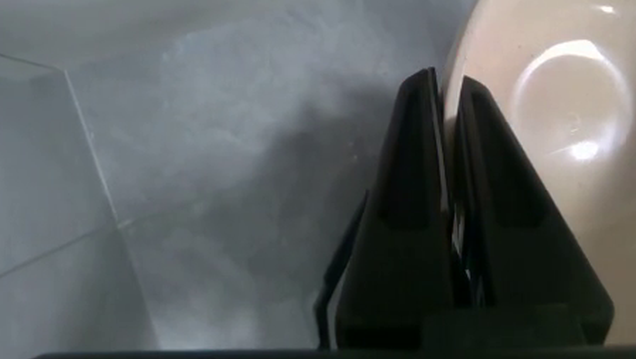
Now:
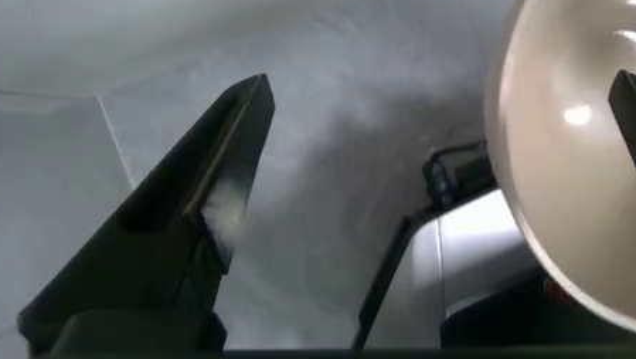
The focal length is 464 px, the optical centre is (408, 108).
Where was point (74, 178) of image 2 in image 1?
[45, 146]
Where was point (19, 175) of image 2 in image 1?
out of view
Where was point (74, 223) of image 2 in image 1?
[45, 190]
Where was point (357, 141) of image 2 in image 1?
[321, 129]
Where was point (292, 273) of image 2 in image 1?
[252, 251]
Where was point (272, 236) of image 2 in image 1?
[235, 215]
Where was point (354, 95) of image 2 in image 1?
[321, 87]
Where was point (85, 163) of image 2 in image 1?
[54, 134]
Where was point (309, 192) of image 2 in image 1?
[273, 174]
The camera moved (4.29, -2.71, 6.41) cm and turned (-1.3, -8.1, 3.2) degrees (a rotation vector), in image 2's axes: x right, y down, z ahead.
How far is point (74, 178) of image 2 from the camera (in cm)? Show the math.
Match in image 1: (45, 146)
Lens distortion: small
Without the rotation = (45, 146) rotated by (1.3, 8.1, -3.2) degrees = (143, 149)
Parallax in x = 143 − 74 = 69 px
Pixels from centre = 143 − 408 = -265 px
Depth = (focal length × move right − pixels from centre × move ahead) / parallax = (464 × 4.29 − (-265) × 6.41) / 69 = (1990.56 − (-1698.65)) / 69 = 3689.21 / 69 = 53.5 cm
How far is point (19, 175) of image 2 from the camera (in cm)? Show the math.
Match in image 1: out of view, so can't triangulate
Depth ≈ 46.1 cm
